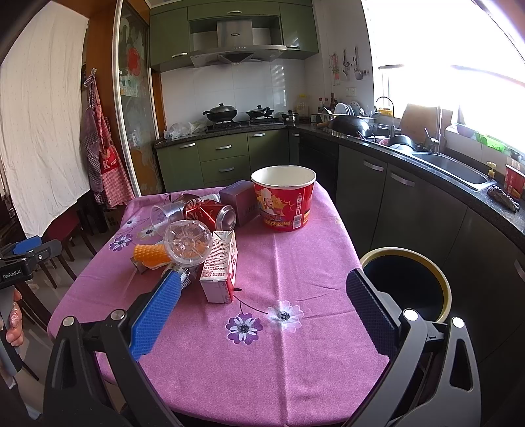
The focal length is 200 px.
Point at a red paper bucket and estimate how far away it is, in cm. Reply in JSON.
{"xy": [283, 200], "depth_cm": 37.5}
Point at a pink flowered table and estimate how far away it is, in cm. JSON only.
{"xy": [296, 263], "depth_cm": 33.4}
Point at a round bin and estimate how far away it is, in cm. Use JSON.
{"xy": [407, 282], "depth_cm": 37.4}
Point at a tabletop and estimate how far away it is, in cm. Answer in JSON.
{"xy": [296, 345], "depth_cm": 20.7}
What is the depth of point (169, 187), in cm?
184.7
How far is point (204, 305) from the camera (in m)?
0.270
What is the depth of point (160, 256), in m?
0.301
